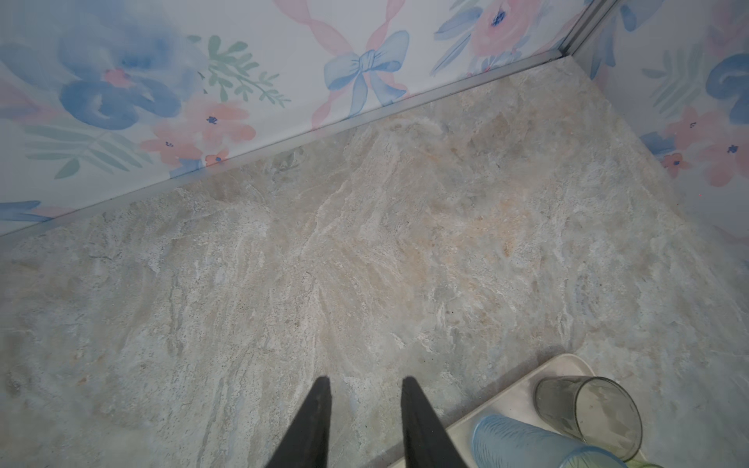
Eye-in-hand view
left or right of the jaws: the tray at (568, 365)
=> right
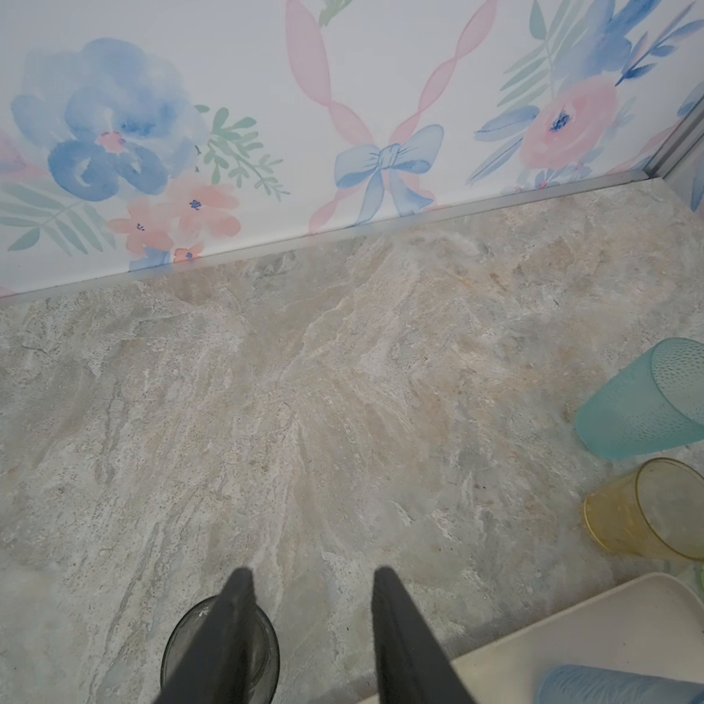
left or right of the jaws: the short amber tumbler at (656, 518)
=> right
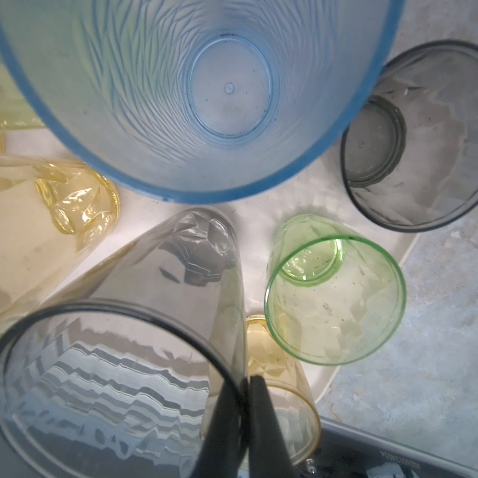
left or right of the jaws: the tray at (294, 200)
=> right
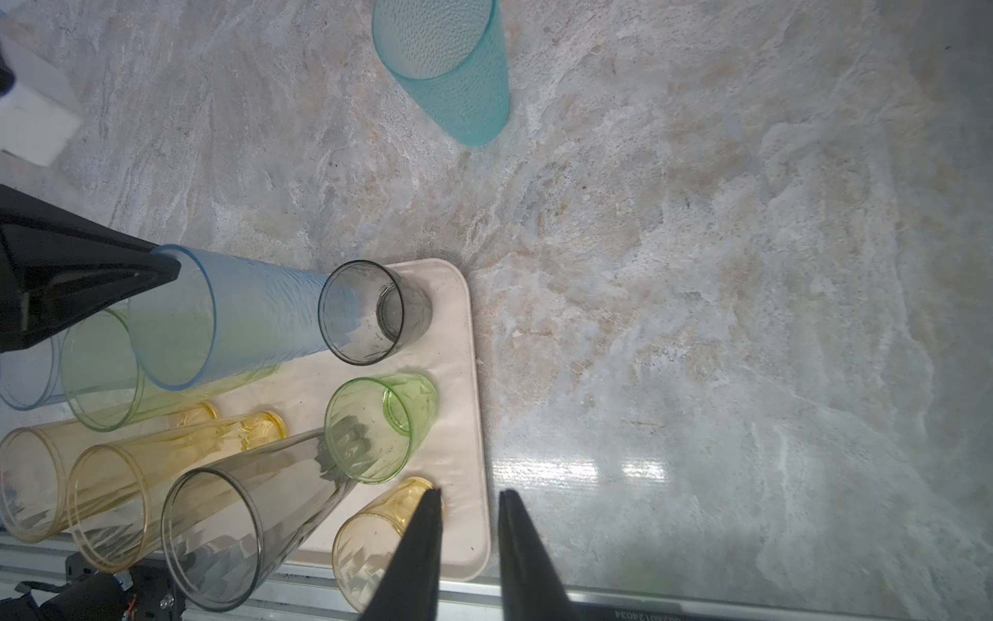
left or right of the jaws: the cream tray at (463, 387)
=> left
